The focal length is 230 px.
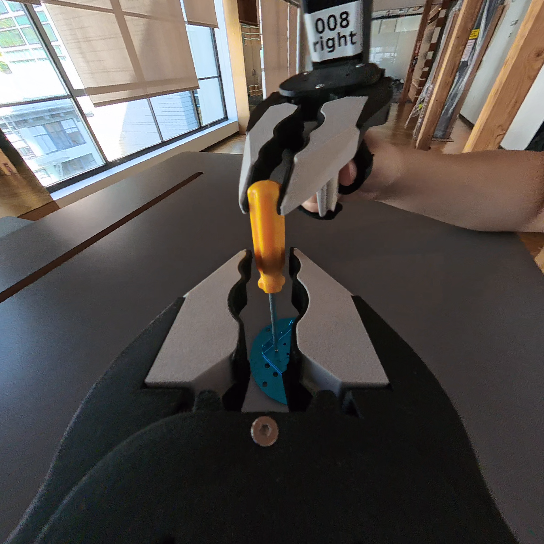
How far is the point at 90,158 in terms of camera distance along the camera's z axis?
3233 mm

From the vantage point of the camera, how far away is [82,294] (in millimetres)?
275

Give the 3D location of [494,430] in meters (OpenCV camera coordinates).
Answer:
(0.151, 0.108, 0.155)

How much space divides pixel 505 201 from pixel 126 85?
465.7 centimetres

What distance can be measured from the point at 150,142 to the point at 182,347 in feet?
16.355

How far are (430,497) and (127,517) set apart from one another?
0.176 feet

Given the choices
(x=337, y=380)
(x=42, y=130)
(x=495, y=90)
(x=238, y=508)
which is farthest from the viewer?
(x=42, y=130)

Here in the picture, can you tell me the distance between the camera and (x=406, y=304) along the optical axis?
0.237 metres

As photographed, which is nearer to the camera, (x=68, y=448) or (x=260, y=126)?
(x=68, y=448)

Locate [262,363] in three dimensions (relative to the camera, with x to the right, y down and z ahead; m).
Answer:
(-0.008, 0.079, 0.198)

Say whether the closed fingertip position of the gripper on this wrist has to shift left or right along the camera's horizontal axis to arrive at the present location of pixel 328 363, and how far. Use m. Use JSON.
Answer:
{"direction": "right", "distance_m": 0.017}

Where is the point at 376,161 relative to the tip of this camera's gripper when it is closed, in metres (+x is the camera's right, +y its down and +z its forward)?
(0.101, -0.093, 0.068)

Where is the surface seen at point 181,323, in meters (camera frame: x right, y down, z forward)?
(-0.033, 0.018, 0.083)

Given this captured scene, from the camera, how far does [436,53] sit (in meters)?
4.945

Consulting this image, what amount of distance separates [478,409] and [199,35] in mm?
6529

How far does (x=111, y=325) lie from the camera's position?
23.8cm

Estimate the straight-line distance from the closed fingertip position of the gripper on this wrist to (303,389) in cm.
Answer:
11.2

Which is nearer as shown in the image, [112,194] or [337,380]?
[337,380]

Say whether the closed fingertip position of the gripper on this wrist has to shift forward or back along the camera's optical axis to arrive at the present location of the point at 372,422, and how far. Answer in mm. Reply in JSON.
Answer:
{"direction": "back", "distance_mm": 98}

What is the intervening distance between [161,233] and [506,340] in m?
0.438

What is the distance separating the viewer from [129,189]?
51.4 cm

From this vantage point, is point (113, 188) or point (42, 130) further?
point (42, 130)

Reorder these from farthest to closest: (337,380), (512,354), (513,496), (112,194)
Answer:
1. (112,194)
2. (512,354)
3. (513,496)
4. (337,380)

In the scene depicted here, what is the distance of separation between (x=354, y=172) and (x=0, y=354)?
35.5 cm

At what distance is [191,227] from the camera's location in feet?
1.234

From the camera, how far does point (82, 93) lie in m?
2.912

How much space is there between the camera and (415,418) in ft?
0.182
